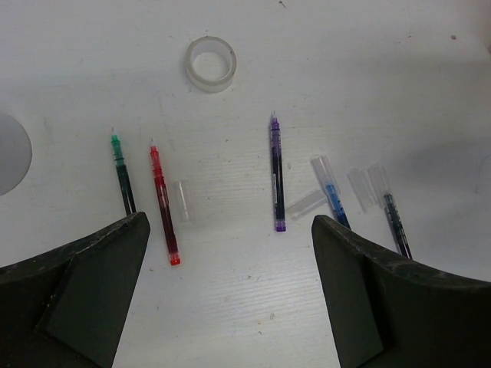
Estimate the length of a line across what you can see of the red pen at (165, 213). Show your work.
True size: about 12.1 cm
Opposite edges: (151, 142), (176, 264)
Apparent size = sqrt((176 - 151)^2 + (264 - 142)^2) = 125 px
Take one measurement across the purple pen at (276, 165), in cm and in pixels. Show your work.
True size: about 12.2 cm
Opposite edges: (273, 113), (280, 231)
Apparent size = sqrt((280 - 273)^2 + (231 - 113)^2) = 118 px
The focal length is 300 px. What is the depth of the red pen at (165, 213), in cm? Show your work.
Distance from the camera = focal length * true size / apparent size = 300 * 12.1 / 125 = 29.0 cm
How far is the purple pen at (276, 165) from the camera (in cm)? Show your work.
Distance from the camera = focal length * true size / apparent size = 300 * 12.2 / 118 = 31.0 cm
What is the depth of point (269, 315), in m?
0.30
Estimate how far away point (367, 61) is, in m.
0.33
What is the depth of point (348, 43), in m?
0.33
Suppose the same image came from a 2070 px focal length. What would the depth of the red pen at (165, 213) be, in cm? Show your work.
Distance from the camera = focal length * true size / apparent size = 2070 * 12.1 / 125 = 200.4 cm
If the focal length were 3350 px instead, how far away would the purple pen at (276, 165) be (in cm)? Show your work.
Distance from the camera = focal length * true size / apparent size = 3350 * 12.2 / 118 = 346.4 cm
